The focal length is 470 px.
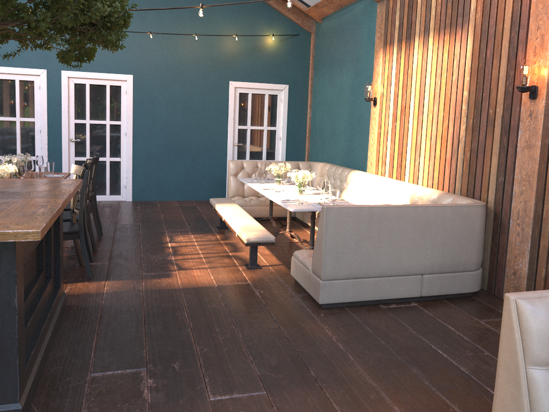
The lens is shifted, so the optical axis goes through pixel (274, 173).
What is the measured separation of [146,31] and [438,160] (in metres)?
5.51

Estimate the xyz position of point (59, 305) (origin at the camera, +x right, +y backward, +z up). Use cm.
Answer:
(-158, -349, -97)

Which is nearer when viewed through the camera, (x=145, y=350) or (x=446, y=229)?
(x=145, y=350)

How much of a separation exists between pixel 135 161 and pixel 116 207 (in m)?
1.00

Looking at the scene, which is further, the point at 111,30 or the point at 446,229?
the point at 446,229

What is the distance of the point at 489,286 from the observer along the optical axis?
4.44 m

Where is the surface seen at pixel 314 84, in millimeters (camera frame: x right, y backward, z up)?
(757, -8990, 1695)

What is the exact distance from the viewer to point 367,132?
6.93 meters

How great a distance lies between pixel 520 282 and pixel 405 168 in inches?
82.2

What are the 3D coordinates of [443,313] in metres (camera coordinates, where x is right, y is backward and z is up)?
(1.40, -3.93, -1.15)

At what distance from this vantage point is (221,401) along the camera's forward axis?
8.45ft

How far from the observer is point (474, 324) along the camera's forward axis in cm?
371

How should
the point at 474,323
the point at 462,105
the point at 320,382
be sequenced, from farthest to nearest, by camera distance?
the point at 462,105 → the point at 474,323 → the point at 320,382

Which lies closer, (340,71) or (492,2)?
(492,2)

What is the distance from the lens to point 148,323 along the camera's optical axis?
11.5 feet

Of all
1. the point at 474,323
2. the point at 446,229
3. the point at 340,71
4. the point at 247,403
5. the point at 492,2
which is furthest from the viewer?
the point at 340,71

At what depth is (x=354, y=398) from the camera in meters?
2.65

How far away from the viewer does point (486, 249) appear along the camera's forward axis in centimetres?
450

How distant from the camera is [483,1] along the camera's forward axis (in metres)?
4.56

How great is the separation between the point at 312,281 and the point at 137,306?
1.44 m

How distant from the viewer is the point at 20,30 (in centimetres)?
321

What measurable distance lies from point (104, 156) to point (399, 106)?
513 cm

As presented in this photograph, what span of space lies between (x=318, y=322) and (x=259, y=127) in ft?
18.8
